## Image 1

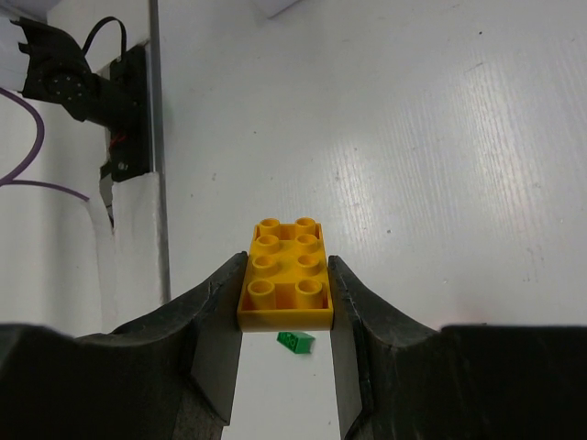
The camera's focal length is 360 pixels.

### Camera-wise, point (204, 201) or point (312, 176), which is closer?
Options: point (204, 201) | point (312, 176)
point (312, 176)

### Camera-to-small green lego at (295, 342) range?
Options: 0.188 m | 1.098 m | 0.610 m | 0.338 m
0.338 m

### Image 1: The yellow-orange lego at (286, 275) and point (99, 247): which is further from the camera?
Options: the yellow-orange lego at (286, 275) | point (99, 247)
point (99, 247)

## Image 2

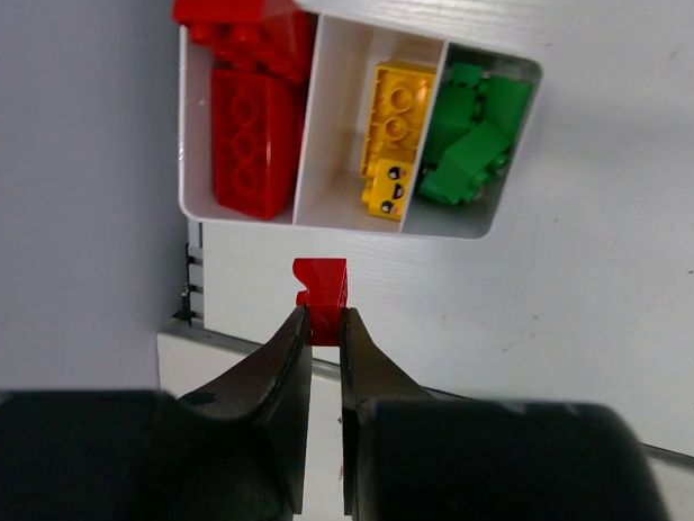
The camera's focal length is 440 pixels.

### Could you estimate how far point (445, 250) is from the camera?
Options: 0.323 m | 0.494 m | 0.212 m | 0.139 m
0.323 m

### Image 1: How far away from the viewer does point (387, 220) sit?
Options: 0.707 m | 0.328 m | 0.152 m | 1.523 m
0.328 m

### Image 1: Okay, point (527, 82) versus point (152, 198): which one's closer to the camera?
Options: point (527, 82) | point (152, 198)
point (527, 82)

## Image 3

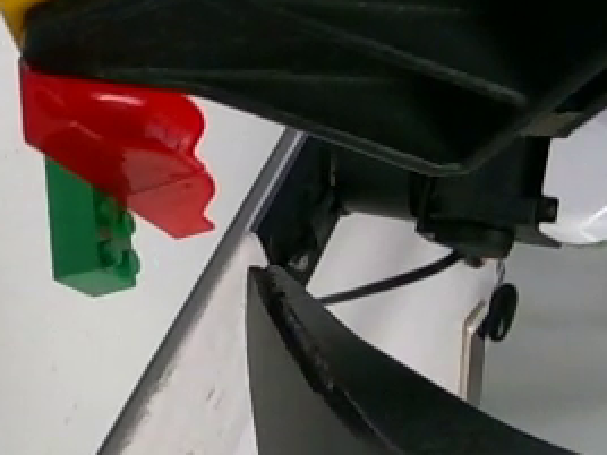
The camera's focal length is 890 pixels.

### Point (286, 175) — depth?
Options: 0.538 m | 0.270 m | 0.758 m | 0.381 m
0.538 m

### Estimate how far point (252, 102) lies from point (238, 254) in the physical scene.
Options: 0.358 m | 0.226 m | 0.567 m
0.358 m

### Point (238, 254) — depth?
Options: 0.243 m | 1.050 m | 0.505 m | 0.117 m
0.505 m

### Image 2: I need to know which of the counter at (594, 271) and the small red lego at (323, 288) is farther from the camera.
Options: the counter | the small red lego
the counter

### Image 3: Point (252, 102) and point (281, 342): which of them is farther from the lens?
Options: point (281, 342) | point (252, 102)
point (252, 102)

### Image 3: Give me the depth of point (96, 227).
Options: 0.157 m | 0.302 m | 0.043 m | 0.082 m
0.157 m

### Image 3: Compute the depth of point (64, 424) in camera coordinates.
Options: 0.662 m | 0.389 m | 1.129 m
0.389 m

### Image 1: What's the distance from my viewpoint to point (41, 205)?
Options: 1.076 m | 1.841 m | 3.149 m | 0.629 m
0.629 m

